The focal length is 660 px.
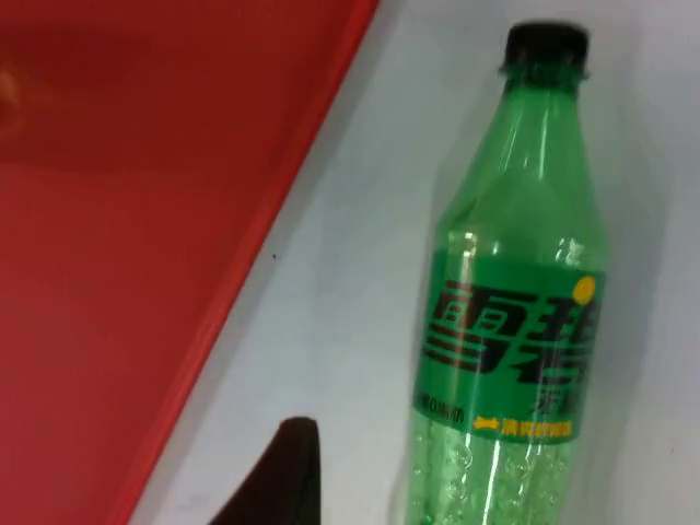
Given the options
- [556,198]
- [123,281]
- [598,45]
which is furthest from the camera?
[123,281]

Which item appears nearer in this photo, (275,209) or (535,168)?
(535,168)

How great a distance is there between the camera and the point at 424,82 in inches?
10.61

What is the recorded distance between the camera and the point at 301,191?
278 mm

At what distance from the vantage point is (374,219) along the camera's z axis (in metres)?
0.276

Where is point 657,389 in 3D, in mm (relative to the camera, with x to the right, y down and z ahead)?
(124, 44, 271)

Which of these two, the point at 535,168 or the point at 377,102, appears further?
the point at 377,102

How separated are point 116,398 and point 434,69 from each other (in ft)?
0.631

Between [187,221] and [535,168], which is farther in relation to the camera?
[187,221]

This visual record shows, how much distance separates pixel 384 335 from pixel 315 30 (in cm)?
12.7

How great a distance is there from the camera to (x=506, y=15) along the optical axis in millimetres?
264

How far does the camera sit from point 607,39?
261 millimetres

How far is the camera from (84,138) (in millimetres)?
283

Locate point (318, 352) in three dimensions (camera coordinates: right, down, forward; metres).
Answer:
(-0.013, 0.030, 0.283)

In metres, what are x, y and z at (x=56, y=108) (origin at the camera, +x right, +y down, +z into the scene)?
(-0.123, -0.073, 0.283)

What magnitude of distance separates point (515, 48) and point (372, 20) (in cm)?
6.6

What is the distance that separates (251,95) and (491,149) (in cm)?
10.3

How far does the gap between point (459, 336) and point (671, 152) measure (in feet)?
0.388

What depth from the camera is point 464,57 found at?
10.51 inches

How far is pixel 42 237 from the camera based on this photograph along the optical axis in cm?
28.8

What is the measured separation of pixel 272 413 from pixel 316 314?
48 mm

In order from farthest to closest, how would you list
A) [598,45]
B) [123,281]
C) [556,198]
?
[123,281], [598,45], [556,198]

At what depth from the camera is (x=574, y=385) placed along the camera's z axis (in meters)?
0.224
